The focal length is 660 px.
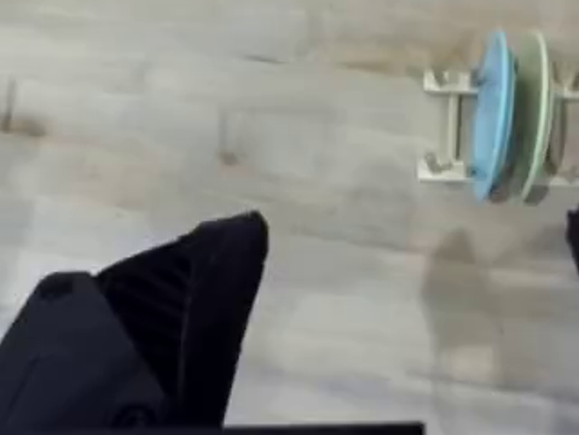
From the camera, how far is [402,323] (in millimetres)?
503

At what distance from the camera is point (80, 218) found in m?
0.584

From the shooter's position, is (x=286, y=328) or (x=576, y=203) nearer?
(x=576, y=203)

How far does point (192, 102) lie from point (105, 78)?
8.0cm

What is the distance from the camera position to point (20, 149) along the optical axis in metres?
0.604

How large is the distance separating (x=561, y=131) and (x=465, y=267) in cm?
12.8

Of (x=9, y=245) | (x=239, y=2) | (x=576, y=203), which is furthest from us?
(x=9, y=245)

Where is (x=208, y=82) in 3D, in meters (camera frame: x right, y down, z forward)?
(-0.065, -0.111, 0.561)

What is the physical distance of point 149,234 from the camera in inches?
22.27

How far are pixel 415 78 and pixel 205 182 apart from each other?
188mm

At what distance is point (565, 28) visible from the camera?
48.0 centimetres

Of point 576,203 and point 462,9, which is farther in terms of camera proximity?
point 462,9

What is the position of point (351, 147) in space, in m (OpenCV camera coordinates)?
(0.049, -0.055, 0.523)

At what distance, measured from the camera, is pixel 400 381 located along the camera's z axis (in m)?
0.500

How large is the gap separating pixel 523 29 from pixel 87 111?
36.6 centimetres

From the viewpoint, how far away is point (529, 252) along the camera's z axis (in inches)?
18.83

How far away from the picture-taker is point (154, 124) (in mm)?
571

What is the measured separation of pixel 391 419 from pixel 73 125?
35.4 centimetres

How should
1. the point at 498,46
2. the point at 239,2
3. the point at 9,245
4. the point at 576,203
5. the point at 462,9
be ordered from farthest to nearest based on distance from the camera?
the point at 9,245, the point at 239,2, the point at 462,9, the point at 576,203, the point at 498,46

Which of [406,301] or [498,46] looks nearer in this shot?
[498,46]

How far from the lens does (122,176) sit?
1.890 feet

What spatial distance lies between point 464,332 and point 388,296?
0.064 meters

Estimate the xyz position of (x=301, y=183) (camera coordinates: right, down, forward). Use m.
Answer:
(0.010, -0.027, 0.533)
